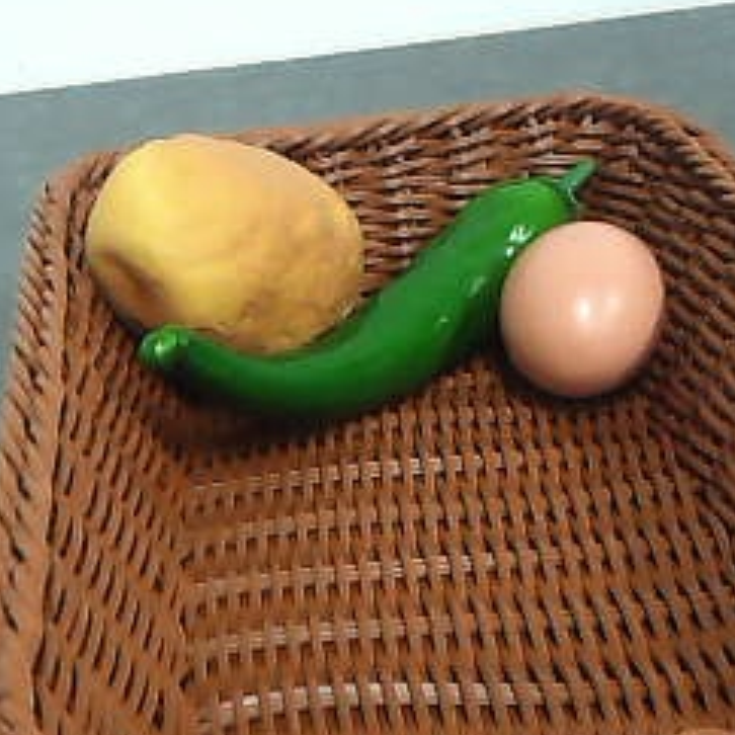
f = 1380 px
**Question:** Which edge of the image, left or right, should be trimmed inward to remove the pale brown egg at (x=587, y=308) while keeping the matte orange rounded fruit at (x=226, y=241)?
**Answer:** right

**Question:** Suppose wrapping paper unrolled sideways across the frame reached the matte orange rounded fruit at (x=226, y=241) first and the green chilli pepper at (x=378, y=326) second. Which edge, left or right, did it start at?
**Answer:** left

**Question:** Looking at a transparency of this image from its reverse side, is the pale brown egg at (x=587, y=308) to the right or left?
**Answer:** left

